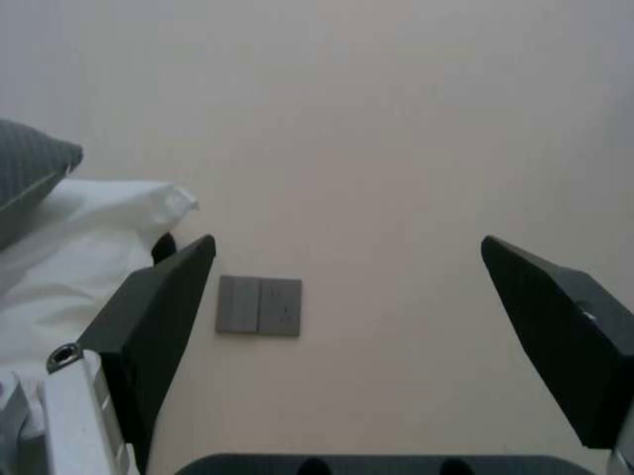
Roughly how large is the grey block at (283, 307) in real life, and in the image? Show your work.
Physical size ~ 8.3 cm
Edge pixels: (259, 306), (301, 308)
Size in pixels = sqrt((301 - 259)**2 + (308 - 306)**2) = 42 px
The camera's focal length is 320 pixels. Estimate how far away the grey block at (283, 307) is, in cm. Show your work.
Depth = focal length * physical size / size in pixels = 320 * 8.3 / 42 = 63.2 cm
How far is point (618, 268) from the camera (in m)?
0.673
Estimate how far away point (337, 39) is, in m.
0.784
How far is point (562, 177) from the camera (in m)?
0.719
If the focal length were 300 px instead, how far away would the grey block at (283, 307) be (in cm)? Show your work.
Depth = focal length * physical size / size in pixels = 300 * 8.3 / 42 = 59.3 cm
